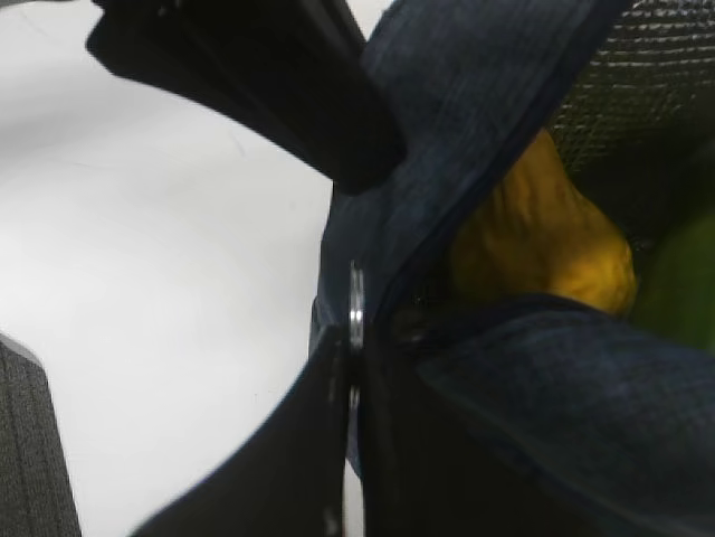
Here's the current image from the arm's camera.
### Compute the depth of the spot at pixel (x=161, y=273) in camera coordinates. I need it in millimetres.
345 millimetres.

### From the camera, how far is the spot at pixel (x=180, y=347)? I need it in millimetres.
307 millimetres.

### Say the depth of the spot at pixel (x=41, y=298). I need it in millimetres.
330 millimetres.

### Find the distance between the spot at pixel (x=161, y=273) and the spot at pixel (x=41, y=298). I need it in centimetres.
6.8 centimetres.

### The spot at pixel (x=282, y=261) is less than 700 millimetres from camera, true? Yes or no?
Yes.

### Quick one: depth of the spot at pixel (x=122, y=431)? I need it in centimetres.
27.0 centimetres.

